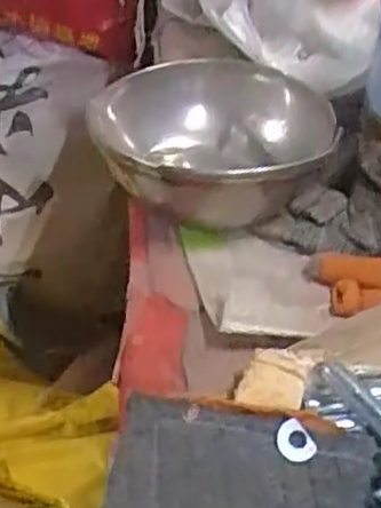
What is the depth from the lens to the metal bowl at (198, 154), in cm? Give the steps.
Edge pixels: (88, 131), (340, 131)
Physical span parallel to the image plane ≈ 15.9 cm
Span in pixels = 340 - 88 = 252 px
Focal length ≈ 780 px
Depth = focal length * physical span / span in pixels = 780 * 15.9 / 252 = 49.2 cm
